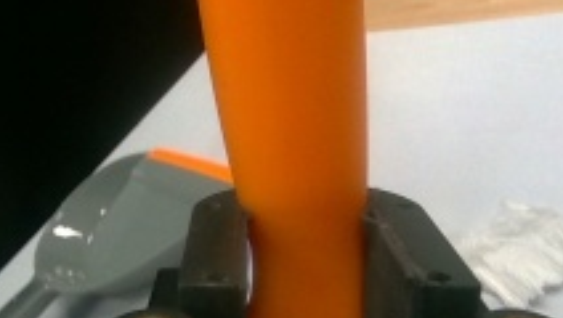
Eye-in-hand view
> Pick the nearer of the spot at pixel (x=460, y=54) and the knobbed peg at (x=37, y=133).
I can't answer that: there isn't a knobbed peg in the photo.
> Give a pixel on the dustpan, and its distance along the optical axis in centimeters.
(x=107, y=234), 46 cm
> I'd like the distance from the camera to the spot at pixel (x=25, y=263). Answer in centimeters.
Depth: 50 cm.
